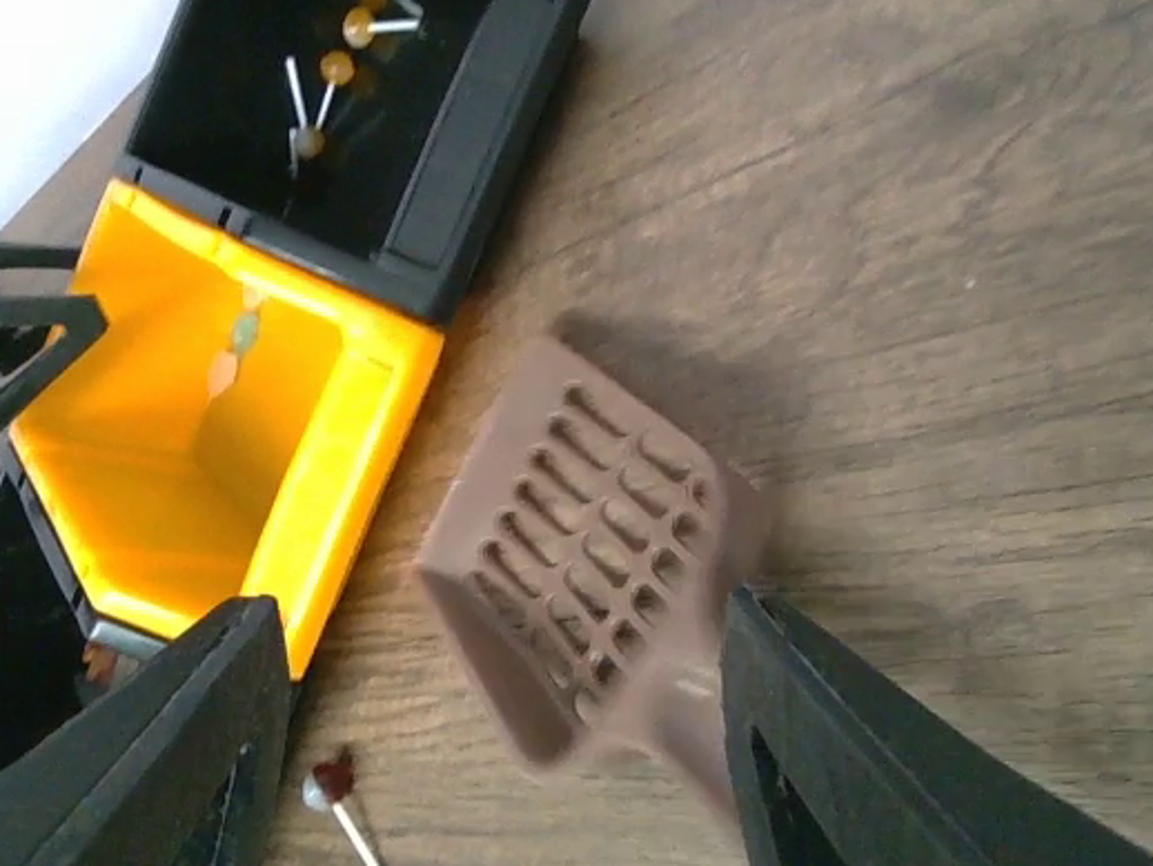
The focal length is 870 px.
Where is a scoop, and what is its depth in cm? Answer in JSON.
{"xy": [588, 546], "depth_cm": 22.1}
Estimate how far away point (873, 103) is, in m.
0.216
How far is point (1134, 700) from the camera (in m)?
0.152
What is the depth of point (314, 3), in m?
0.380
